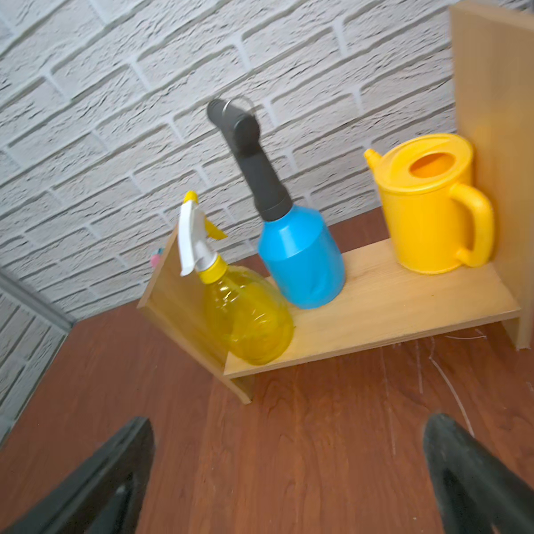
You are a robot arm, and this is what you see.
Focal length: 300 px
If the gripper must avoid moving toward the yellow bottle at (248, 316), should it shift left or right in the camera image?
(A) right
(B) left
(A) right
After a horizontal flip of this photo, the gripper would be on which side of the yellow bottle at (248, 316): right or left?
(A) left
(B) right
(A) left
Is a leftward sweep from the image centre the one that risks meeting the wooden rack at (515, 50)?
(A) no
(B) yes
(A) no
